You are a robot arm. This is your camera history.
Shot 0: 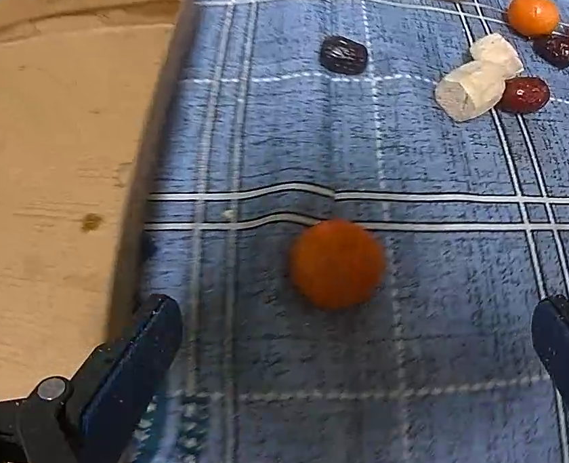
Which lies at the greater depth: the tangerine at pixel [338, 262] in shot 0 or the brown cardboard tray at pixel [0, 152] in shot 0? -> brown cardboard tray
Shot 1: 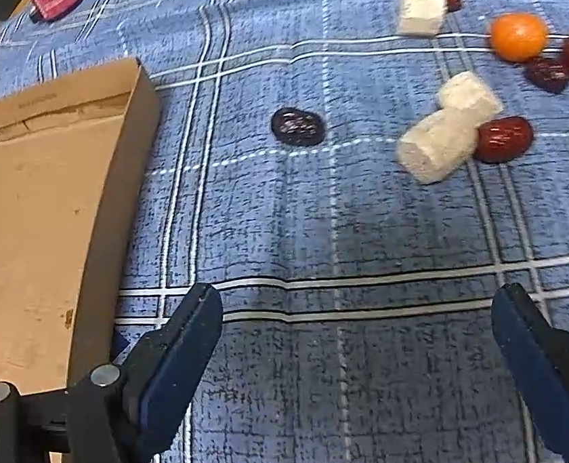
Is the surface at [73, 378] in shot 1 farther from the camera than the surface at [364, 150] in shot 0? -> Nope
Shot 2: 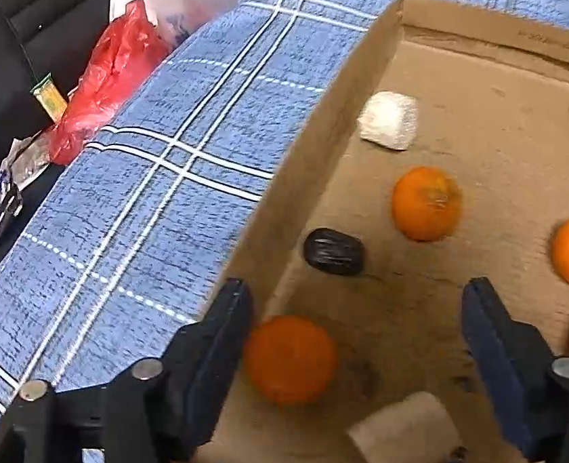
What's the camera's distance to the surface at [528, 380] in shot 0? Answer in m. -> 0.15
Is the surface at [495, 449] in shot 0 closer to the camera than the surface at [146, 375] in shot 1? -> Nope
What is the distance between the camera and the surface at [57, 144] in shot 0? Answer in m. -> 0.20
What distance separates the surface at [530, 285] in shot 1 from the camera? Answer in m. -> 0.15
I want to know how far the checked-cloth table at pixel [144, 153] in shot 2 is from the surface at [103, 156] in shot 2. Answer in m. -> 0.03
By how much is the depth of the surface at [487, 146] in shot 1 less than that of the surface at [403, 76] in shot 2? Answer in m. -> 0.07
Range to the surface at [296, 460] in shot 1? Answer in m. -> 0.14
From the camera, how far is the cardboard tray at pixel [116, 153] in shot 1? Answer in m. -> 0.19
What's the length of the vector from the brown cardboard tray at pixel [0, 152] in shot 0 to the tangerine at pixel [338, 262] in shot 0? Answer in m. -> 0.20
